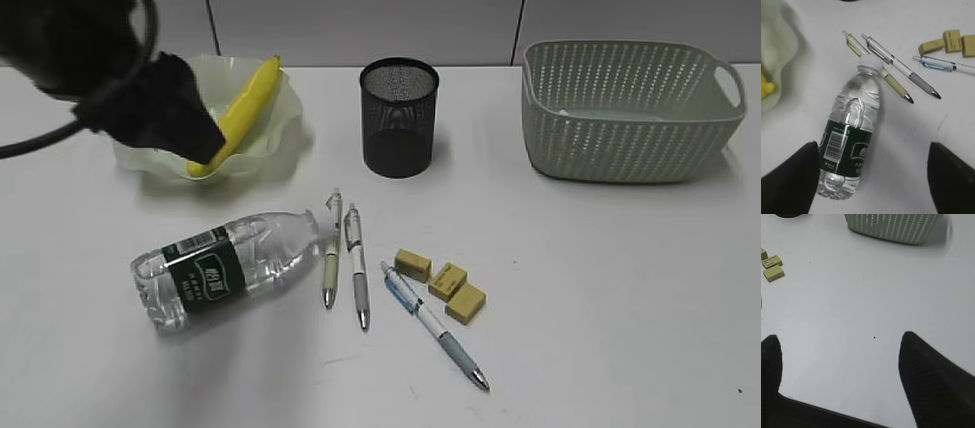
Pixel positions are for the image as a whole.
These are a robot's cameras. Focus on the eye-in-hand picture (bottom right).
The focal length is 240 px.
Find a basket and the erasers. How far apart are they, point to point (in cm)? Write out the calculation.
Basket: pixel (896, 217), depth ≈ 43.7 cm
Erasers: pixel (767, 266), depth ≈ 43.3 cm
Gap across the image ≈ 25.0 cm
Depth gap = 43.7 - 43.3 = 0.4 cm
Distance = √(gap across the image² + depth gap²) = √(25.0² + 0.4²) = 25.0 cm
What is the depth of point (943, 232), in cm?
51.5
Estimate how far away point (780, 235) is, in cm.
49.9
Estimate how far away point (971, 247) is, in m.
0.490
